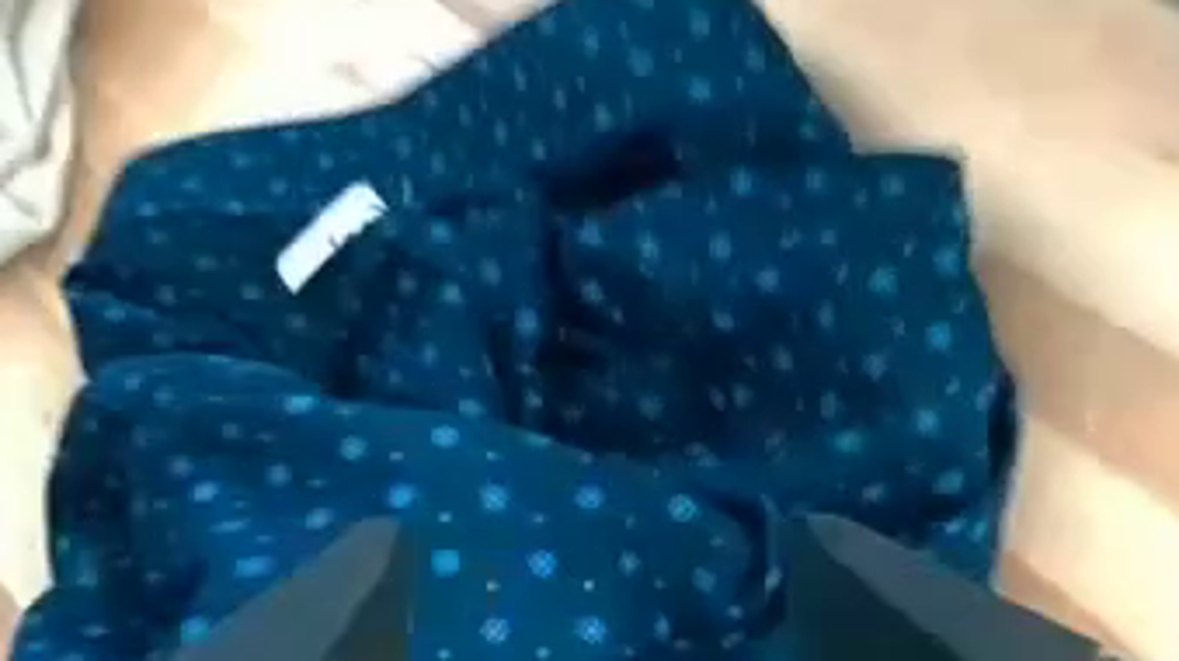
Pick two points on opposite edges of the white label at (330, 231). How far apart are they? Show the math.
Real size ≈ 3.3 cm
Endpoints: (278, 277), (375, 192)
Size in pixels = √((375 - 278)² + (277 - 192)²) = 129 px
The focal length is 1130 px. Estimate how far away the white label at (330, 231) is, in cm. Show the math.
Depth = focal length · real size / size in pixels = 1130 · 3.3 / 129 = 28.9 cm
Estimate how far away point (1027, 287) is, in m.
0.247
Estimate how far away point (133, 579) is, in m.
0.260
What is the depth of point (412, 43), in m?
0.325
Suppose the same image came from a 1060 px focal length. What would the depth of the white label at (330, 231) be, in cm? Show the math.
Depth = focal length · real size / size in pixels = 1060 · 3.3 / 129 = 27.1 cm
